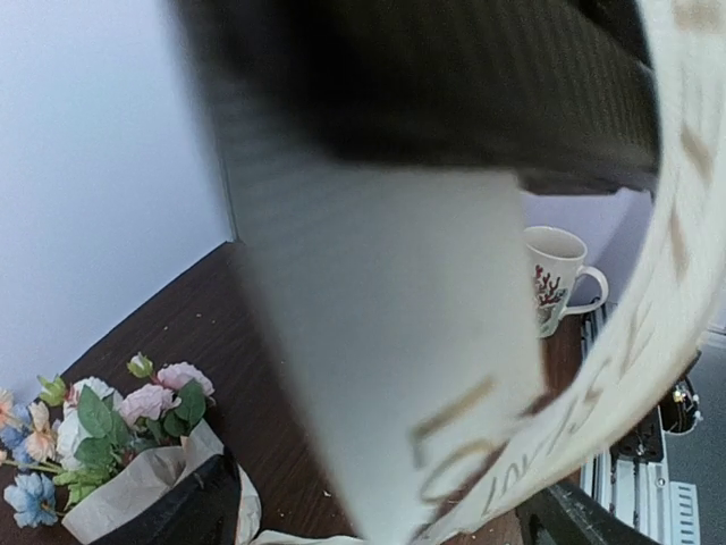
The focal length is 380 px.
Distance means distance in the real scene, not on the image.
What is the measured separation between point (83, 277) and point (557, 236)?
717 mm

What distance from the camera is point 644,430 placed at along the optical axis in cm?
35.9

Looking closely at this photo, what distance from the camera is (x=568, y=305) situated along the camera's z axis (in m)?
0.507

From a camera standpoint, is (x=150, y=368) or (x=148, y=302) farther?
(x=148, y=302)

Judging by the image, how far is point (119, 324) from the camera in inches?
21.47

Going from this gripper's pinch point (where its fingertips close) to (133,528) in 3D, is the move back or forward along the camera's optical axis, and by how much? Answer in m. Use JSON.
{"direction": "back", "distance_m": 0.040}

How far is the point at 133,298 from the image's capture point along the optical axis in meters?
0.578

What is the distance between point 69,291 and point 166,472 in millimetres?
382

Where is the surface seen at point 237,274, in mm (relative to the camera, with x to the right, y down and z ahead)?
(-246, -17, 661)

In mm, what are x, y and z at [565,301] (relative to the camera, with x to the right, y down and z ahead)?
(263, 25, 479)

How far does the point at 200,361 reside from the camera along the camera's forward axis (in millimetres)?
481

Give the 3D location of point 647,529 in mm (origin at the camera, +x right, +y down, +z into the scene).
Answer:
(278, 251, 263)

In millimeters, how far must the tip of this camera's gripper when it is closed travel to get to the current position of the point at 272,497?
301

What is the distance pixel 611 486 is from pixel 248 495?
36.9cm

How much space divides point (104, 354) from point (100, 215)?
0.219 meters

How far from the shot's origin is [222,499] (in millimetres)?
83

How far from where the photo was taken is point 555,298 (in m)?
0.468

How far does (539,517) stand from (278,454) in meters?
0.349

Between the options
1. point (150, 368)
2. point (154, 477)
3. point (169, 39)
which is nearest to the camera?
point (154, 477)

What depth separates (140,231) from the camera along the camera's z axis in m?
0.569

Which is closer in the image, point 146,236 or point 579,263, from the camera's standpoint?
point 579,263

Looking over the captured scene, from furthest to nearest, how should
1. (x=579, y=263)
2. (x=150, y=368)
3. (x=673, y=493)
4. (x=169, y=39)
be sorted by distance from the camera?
1. (x=169, y=39)
2. (x=579, y=263)
3. (x=150, y=368)
4. (x=673, y=493)

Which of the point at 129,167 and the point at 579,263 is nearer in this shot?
the point at 579,263

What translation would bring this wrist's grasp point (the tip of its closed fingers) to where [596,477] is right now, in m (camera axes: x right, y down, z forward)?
(0.238, 0.156, 0.233)

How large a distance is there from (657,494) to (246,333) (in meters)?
0.572

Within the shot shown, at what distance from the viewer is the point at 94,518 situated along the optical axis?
20.7 centimetres

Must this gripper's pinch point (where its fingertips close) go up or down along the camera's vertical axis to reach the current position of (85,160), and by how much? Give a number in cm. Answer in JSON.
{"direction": "up", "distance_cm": 23.7}
